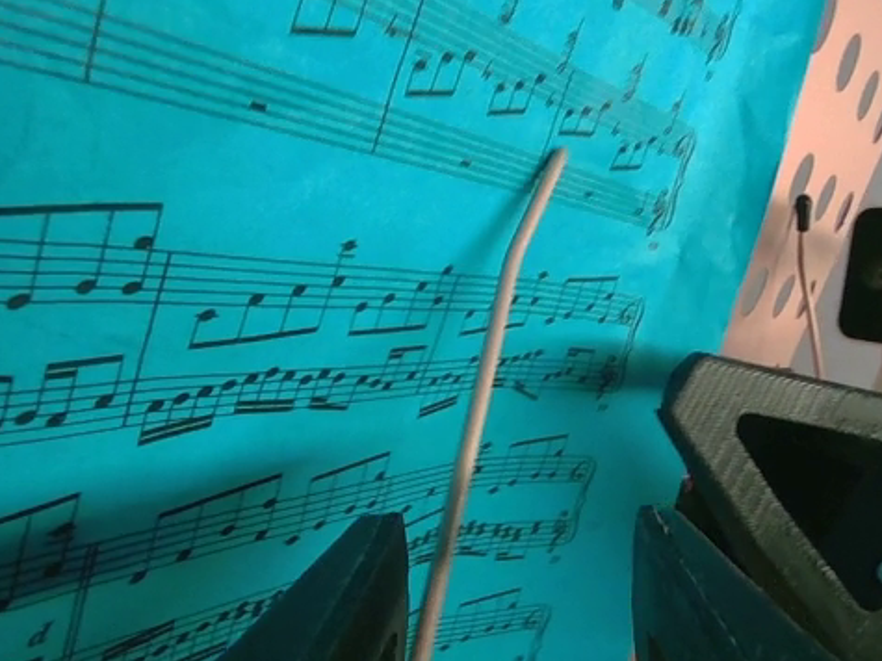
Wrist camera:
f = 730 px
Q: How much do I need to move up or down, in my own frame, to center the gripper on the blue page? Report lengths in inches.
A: up 2.3 inches
